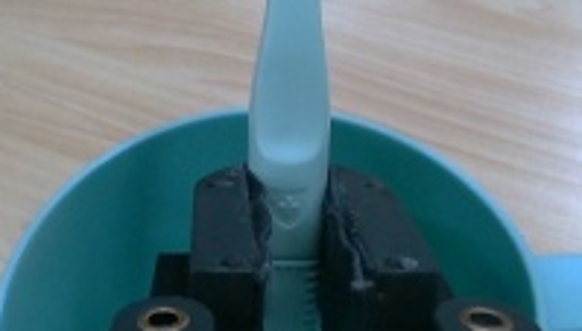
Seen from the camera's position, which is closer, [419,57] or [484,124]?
[484,124]

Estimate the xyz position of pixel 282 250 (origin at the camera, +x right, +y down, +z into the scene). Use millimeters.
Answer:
(-2, 13, 95)

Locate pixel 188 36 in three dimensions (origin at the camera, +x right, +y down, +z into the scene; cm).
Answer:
(-5.3, -6.5, 32.3)

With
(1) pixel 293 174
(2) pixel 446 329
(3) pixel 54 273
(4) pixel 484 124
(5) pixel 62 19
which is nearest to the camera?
(2) pixel 446 329

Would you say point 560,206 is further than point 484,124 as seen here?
No

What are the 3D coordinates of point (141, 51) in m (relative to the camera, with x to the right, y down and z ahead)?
(-0.075, -0.057, 0.315)

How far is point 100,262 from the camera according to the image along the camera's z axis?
13.1 centimetres

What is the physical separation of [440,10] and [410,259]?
278 mm

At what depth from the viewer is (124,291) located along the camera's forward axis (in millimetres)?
141

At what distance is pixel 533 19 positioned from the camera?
326 mm

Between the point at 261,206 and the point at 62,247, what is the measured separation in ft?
0.159

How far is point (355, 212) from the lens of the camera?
0.089m

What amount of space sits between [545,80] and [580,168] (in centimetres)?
5.3

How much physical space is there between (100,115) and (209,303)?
0.224 metres

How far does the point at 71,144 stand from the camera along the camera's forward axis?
26.9cm

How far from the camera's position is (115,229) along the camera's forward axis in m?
0.133

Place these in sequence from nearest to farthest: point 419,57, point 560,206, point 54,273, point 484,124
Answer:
point 54,273, point 560,206, point 484,124, point 419,57

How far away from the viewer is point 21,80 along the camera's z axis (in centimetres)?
30.1

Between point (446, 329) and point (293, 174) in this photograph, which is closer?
point (446, 329)

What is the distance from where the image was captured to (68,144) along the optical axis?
0.884 feet

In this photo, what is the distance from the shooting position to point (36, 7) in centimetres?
34.6

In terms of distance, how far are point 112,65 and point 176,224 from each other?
0.189 meters
